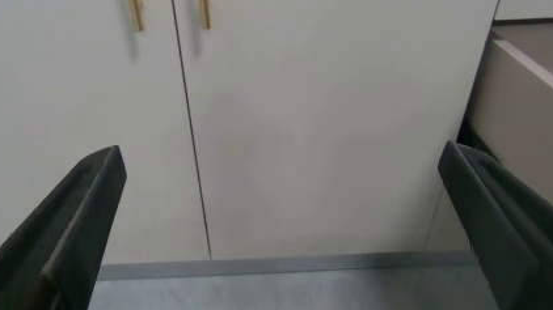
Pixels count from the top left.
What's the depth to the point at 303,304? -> Approx. 0.883 metres.
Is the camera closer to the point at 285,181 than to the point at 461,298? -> Yes.
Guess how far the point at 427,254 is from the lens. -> Approx. 0.949 metres.
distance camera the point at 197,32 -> Approx. 0.553 metres.
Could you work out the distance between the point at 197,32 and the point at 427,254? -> Approx. 0.702 metres.
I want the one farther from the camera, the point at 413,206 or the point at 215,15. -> The point at 413,206.
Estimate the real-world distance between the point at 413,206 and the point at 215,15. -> Approx. 0.487 metres.
